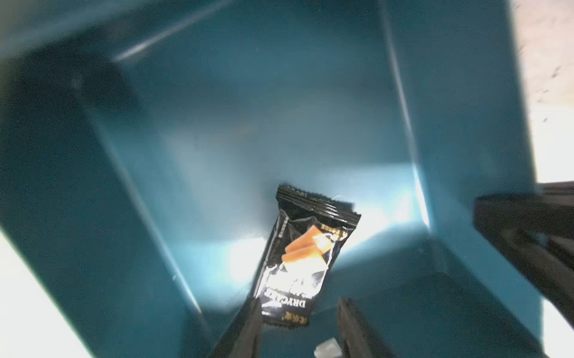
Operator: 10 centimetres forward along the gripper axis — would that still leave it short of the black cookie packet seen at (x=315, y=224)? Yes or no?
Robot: No
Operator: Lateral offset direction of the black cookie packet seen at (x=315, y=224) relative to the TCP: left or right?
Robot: right
